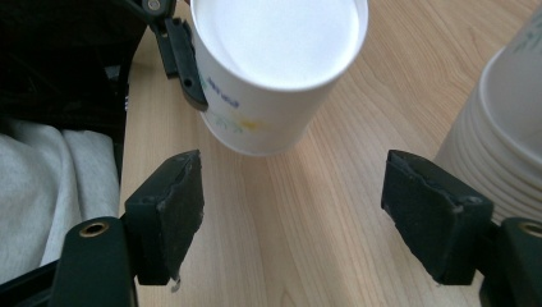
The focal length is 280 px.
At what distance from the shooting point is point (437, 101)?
0.225 meters

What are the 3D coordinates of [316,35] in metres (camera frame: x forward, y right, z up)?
(0.090, 0.015, 0.038)

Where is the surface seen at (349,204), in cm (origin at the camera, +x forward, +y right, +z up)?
(19.9, 5.7, -3.6)

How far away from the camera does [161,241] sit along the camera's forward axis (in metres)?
0.067

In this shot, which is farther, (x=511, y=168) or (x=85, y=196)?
(x=85, y=196)

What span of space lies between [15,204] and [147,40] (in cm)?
24.4

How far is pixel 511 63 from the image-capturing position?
9.1cm

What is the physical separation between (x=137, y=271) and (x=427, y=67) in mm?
268

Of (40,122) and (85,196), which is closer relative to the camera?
(85,196)

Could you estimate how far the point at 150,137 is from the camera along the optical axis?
0.280m

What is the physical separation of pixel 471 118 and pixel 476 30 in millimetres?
201

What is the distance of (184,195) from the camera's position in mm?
81

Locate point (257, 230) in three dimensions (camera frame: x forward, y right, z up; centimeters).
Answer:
(20.5, -0.9, -5.7)

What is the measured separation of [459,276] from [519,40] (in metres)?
0.078

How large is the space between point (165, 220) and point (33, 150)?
31.3 cm

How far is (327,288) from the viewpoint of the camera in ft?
0.575

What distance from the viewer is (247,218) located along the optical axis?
0.212 meters

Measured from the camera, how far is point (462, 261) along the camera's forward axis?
6.9 centimetres

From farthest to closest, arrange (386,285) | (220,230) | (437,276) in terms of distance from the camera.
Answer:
(220,230), (386,285), (437,276)

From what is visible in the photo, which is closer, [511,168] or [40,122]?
[511,168]

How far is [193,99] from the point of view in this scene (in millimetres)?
125

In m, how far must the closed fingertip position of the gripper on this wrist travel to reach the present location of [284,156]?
0.119

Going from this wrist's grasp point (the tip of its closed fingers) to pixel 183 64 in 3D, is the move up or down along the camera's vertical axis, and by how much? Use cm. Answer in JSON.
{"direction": "up", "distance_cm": 4.6}

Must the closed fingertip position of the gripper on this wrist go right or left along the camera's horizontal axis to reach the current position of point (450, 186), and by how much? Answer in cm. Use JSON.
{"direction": "right", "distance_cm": 3.8}

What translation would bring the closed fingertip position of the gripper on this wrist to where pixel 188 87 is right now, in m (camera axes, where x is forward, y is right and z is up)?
(0.013, -0.046, 0.036)

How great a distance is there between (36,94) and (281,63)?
1.169 feet

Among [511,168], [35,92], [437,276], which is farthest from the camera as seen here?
[35,92]
